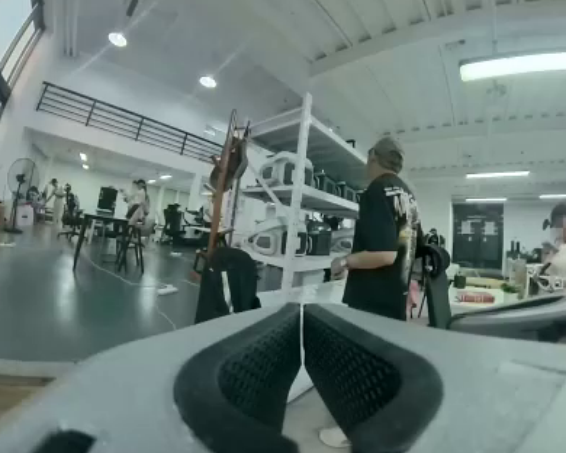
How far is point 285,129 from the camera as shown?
4.475 ft

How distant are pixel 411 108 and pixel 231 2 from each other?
97.48 inches

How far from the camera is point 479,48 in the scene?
1113mm

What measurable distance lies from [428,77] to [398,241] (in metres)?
2.138

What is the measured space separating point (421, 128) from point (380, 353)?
381.6 centimetres

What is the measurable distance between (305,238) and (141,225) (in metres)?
2.854

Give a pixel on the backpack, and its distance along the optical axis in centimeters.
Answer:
(225, 285), 91.6 centimeters

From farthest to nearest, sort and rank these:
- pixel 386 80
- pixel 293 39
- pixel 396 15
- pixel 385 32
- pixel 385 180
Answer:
pixel 386 80 → pixel 293 39 → pixel 385 32 → pixel 396 15 → pixel 385 180

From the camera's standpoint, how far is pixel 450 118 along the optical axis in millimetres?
2353

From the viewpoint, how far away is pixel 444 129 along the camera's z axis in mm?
2640

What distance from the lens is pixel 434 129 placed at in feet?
9.002

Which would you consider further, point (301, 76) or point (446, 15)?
point (301, 76)

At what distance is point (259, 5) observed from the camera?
1.233 metres

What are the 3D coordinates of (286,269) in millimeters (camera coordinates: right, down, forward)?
(17, 220, 1120)

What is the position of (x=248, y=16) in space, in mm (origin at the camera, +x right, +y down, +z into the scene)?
(-329, -1747, 1354)

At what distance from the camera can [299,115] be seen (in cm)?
120.5

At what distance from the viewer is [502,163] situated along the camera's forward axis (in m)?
3.098

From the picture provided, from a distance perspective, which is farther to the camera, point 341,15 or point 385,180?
point 341,15
